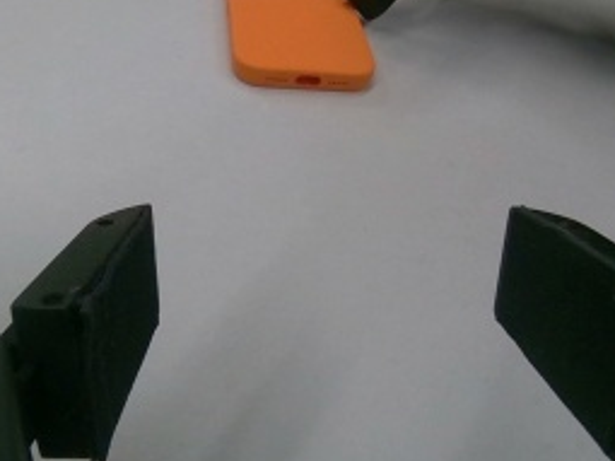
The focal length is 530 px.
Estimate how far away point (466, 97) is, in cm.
28.8
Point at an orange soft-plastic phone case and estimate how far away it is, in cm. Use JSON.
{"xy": [297, 39], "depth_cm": 27.8}
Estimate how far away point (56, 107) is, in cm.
23.6
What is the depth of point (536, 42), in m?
0.336
